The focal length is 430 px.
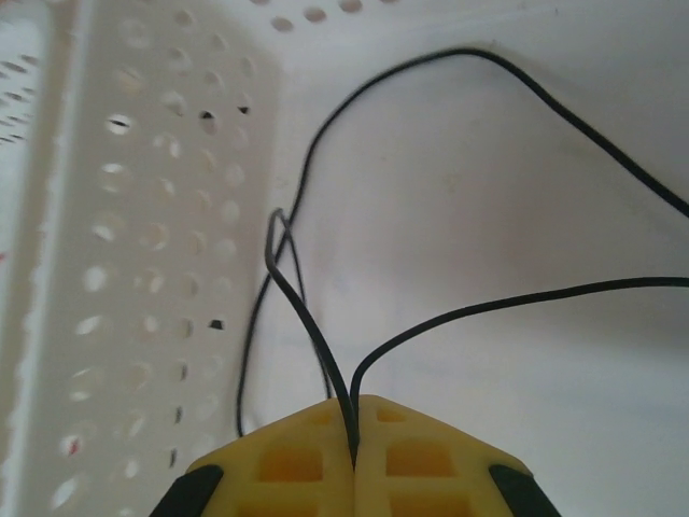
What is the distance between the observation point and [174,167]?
143 millimetres

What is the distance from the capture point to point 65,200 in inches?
4.45

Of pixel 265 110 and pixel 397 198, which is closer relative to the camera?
pixel 397 198

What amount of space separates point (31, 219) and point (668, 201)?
17.4 cm

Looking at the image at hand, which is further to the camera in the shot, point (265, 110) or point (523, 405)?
point (265, 110)

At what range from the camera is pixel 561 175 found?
5.16 inches

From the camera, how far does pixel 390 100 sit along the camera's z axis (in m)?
0.16

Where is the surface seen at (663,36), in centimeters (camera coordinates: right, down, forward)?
(9.3, -6.6, 12.2)

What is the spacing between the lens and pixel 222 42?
0.16 metres

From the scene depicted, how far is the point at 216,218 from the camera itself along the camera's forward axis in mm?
161

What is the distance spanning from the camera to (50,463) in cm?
11.1

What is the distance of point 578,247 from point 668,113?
44 mm

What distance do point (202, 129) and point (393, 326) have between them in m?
0.10

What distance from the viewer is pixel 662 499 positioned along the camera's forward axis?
111 millimetres

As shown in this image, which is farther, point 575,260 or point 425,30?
point 425,30

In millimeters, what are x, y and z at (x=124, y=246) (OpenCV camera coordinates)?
(-67, -5, 128)

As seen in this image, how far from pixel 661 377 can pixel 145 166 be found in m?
0.16
